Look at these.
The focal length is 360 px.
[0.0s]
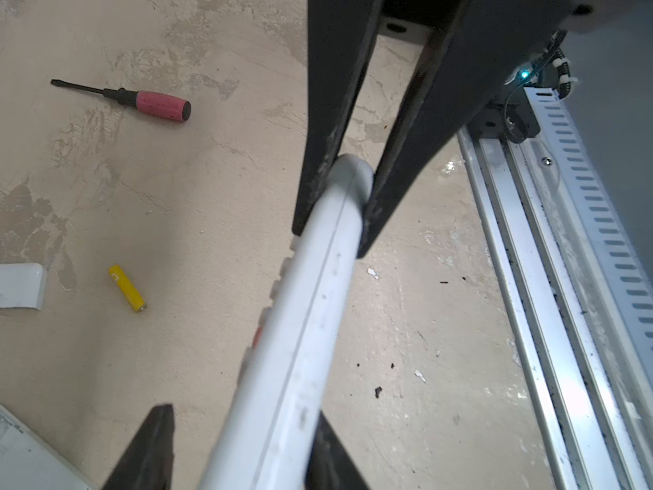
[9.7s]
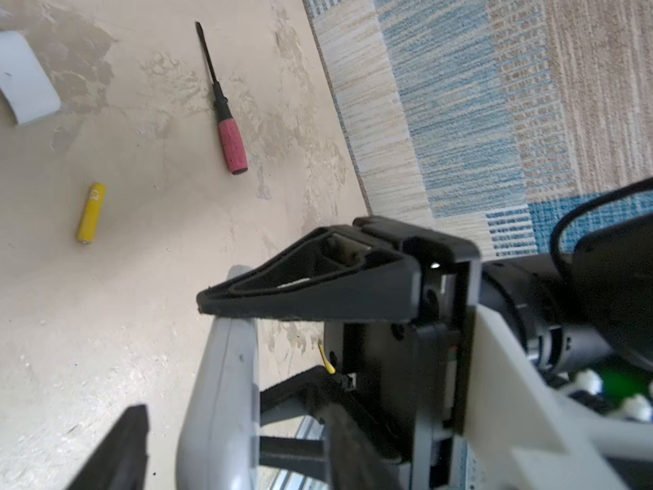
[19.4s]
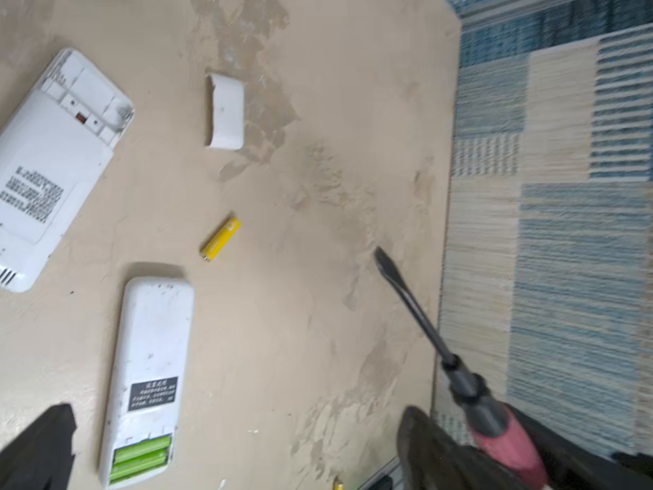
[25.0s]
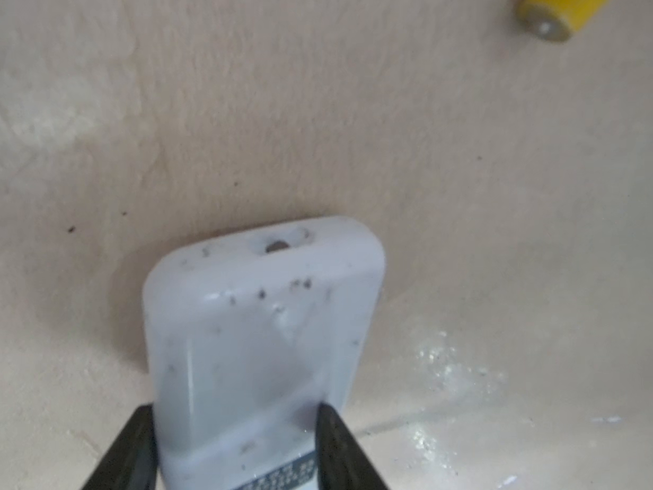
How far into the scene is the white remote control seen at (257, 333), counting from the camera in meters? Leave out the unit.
0.075
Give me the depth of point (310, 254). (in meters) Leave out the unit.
0.076
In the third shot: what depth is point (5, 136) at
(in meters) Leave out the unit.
0.146
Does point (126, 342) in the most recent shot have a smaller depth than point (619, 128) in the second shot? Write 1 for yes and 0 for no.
1
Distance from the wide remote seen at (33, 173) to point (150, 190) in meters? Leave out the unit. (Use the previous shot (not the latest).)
0.081
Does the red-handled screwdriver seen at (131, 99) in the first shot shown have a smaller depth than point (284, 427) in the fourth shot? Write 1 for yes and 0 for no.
0
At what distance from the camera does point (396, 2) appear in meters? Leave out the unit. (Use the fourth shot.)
0.069
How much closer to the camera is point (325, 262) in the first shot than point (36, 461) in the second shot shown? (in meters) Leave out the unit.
0.094
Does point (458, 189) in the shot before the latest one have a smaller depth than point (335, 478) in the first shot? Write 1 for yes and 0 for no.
0
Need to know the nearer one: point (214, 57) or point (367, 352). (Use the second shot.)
point (367, 352)
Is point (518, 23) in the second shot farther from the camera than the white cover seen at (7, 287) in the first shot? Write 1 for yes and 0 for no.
1
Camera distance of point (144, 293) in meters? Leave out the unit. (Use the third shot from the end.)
0.265
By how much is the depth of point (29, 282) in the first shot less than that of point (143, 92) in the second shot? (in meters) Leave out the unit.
0.049
